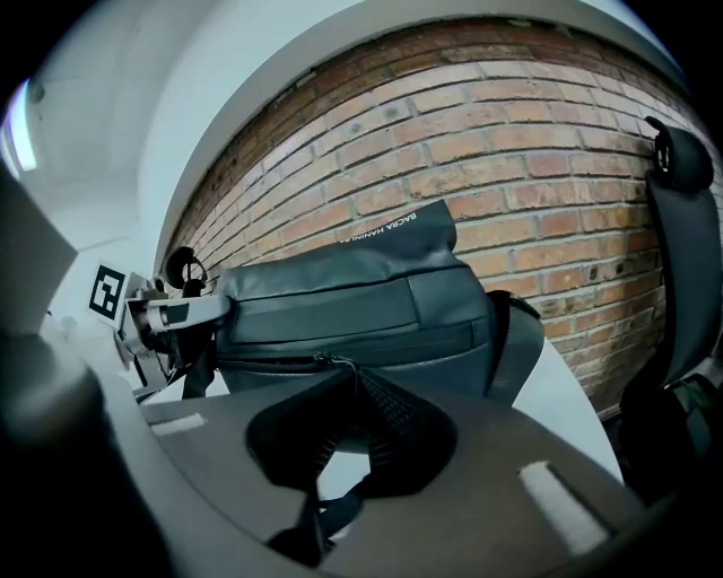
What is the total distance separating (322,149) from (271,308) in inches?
15.53

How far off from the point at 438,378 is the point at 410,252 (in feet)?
0.32

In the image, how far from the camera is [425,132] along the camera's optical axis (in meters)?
0.26

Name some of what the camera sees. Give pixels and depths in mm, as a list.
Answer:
- bag (339,305): 136 mm

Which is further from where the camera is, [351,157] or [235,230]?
[235,230]

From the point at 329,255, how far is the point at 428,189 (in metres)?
0.26

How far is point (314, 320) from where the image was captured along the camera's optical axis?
140mm

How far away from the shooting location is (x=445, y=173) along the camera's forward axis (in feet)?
0.89

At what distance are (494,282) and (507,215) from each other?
0.14 m

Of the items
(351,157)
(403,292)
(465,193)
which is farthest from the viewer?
(351,157)

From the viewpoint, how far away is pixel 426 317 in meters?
0.11

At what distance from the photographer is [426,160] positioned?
0.905 ft

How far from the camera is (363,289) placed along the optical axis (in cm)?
13.4

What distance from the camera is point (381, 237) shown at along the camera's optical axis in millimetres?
155

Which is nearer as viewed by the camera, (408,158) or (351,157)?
(408,158)

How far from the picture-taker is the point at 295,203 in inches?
16.22

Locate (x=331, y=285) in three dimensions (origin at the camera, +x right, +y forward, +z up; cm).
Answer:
(-2.6, 14.7, 0.1)

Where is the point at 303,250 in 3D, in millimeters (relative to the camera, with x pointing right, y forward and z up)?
(-160, 448, 101)
